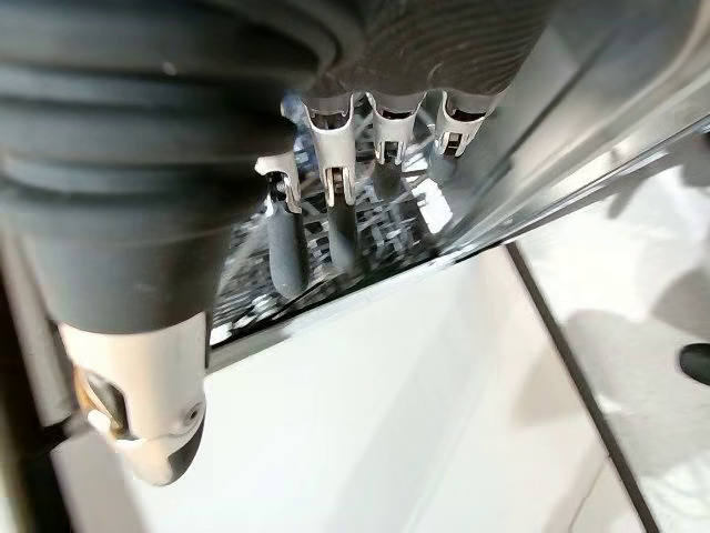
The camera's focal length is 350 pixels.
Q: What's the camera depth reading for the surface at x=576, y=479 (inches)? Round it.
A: About 24 inches
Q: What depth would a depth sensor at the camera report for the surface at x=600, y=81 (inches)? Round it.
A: About 6 inches
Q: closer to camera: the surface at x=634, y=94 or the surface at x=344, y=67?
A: The surface at x=344, y=67
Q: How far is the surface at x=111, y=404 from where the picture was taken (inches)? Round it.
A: About 3 inches
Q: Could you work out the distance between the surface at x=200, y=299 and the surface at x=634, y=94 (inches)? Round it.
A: About 8 inches
